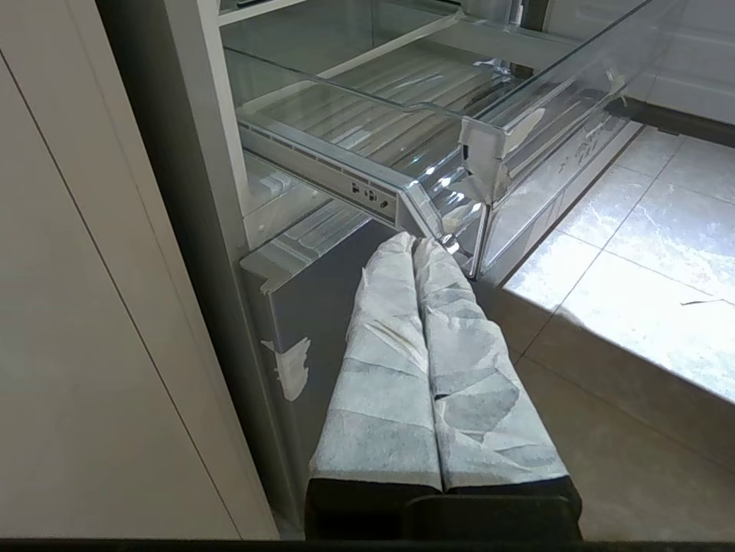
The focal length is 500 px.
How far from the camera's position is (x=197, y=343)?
556 mm

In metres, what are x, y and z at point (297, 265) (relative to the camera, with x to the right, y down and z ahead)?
(-0.071, -0.011, 0.502)

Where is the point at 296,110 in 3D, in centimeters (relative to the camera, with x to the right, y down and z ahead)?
(-7.5, -17.2, 52.4)

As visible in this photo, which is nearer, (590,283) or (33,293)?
(33,293)

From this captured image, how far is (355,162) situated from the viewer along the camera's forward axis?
44.6cm

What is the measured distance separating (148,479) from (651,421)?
118.3 cm

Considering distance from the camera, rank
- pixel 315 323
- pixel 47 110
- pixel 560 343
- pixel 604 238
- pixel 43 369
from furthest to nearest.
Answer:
pixel 604 238, pixel 560 343, pixel 315 323, pixel 43 369, pixel 47 110

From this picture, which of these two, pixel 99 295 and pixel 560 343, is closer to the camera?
pixel 99 295

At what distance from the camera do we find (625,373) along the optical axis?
136.2cm

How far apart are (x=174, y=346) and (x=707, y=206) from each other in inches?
80.86

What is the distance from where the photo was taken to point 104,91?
0.353 meters

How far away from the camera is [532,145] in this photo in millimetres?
377

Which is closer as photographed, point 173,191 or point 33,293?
point 33,293

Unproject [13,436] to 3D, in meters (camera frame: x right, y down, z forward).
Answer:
(-0.302, 0.136, 0.424)

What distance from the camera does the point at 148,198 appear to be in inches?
16.61

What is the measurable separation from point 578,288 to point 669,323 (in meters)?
0.272

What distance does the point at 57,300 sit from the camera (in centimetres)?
40.0

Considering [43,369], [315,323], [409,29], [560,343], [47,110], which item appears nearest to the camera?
[47,110]

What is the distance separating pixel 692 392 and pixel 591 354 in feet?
0.852

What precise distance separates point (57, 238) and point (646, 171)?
2235mm

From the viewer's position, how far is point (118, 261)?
42.7cm

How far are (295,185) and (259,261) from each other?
98mm

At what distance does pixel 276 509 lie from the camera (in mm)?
937
